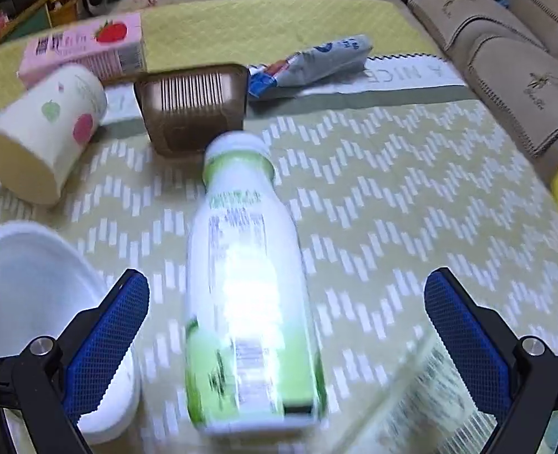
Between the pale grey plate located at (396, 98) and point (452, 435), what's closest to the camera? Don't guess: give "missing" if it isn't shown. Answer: missing
Find the pink carton. Give the pixel, then the depth in centimetres. Don't guess: give "missing" if it isn't shown. Answer: (86, 49), 22.8cm
What's the range from the camera to the paper cup located at (42, 137)? Don't guess: give "missing" if it isn't shown. Answer: Roughly 15.6cm.
Could you estimate how far point (187, 429) is from the camera? Answer: Roughly 13.8cm.
From where this photo was taken, how far away is point (194, 397)? Answer: Roughly 10.2cm.
